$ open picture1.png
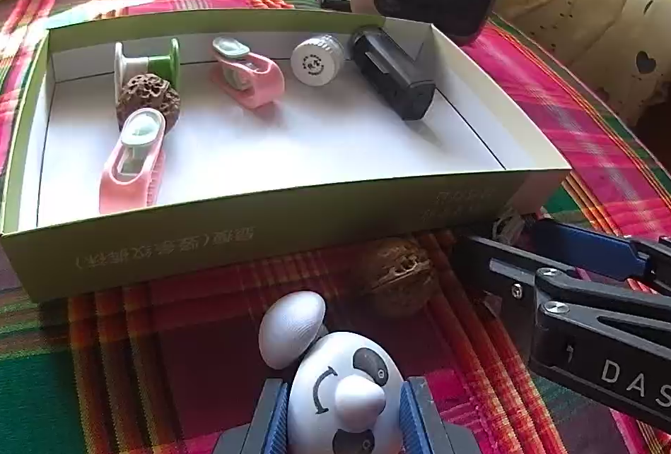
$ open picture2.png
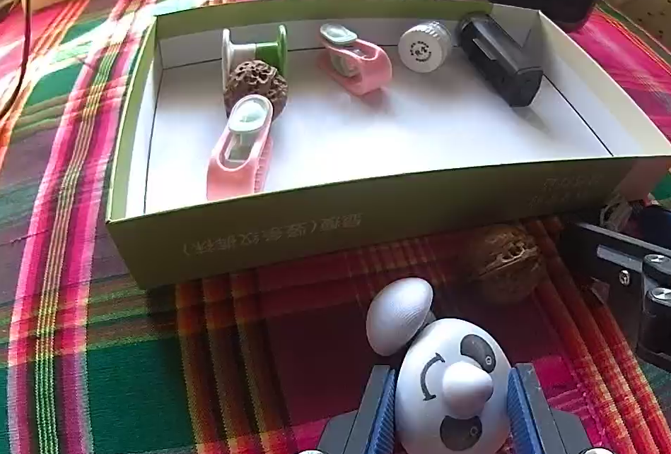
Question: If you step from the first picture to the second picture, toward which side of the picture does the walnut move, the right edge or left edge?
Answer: right edge

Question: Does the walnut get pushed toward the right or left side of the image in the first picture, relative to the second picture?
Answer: left

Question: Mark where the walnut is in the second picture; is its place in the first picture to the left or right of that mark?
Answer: left

